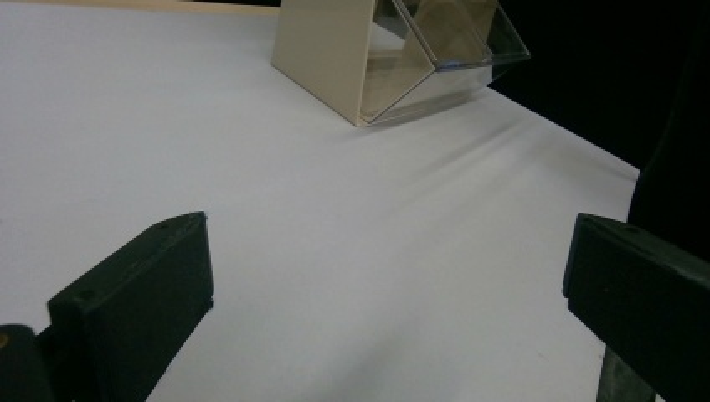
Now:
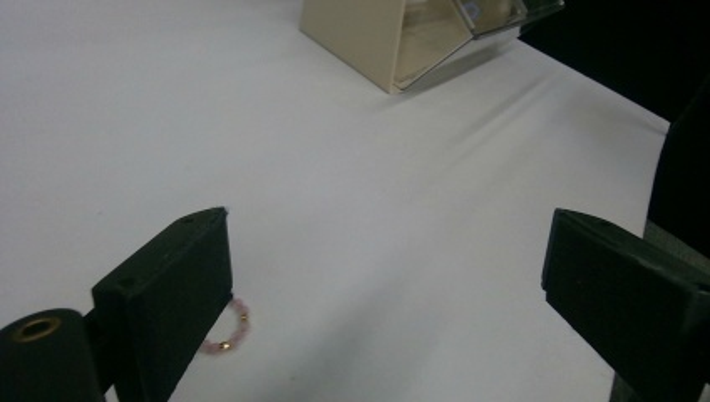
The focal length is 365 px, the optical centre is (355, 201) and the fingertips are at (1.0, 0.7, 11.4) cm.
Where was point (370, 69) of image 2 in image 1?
[337, 101]
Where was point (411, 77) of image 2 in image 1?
[378, 111]
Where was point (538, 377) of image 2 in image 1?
out of view
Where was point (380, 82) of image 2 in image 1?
[347, 115]
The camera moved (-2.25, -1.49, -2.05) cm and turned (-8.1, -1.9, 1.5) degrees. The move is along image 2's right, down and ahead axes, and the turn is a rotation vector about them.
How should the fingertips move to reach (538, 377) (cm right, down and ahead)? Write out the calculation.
In image 1: out of view, so can't triangulate
Depth ≈ 19.4 cm
Right of the camera ≈ 9.8 cm
Down from the camera ≈ 9.5 cm
Offset = (right, down, depth) - fingertips = (9.8, 9.5, 19.4) - (1.0, 0.7, 11.4) = (8.8, 8.8, 8.0) cm
Between the fingers? no
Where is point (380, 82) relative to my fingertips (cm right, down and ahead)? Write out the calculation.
In image 1: (347, 115)
Lens distortion: small
With the camera's turn undone = (347, 115) rotated by (8.1, 1.9, -1.5) degrees = (356, 58)
Disparity in x = 356 - 380 = -24 px
Pixels from centre = 356 - 355 = 1 px
Depth = (focal length * move right - pixels from centre * move ahead) / disparity = (365 * (-2.25) - 1 * (-2.05)) / (-24) = (-821.25 - (-2.05)) / (-24) = -819.2 / (-24) = 34.1 cm
Right of the camera = (x - centre x) * depth / focal length = (380 - 355) * 34.1 / 365 = 2.3 cm
Down from the camera = (y - centre y) * depth / focal length = (82 - 201) * 34.1 / 365 = -11.1 cm
Offset = (right, down, depth) - fingertips = (2.3, -11.1, 34.1) - (1.0, 0.7, 11.4) = (1.3, -11.8, 22.7) cm
Between the fingers? no
